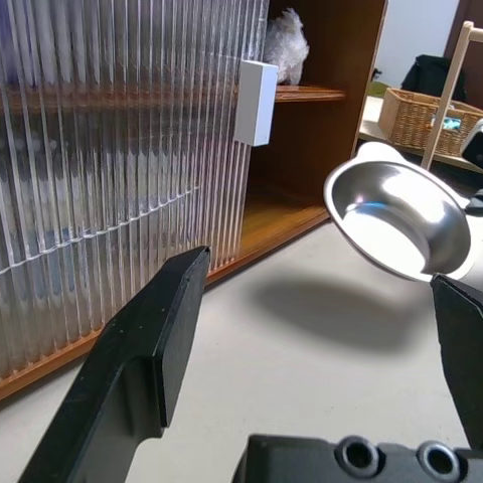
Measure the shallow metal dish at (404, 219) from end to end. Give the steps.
True span ≈ 14.3 cm
Edge pixels: (334, 170), (470, 266)
Span in the image = √((470 - 334)² + (266 - 170)²) = 166 px
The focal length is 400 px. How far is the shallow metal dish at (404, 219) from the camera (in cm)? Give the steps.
Distance = focal length × true span / span in the image = 400 × 14.3 / 166 = 34.5 cm
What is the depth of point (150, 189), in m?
0.249
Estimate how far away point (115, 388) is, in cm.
6.4
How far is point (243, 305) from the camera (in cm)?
33.3
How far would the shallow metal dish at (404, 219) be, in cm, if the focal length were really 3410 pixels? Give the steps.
Distance = focal length × true span / span in the image = 3410 × 14.3 / 166 = 293.8 cm
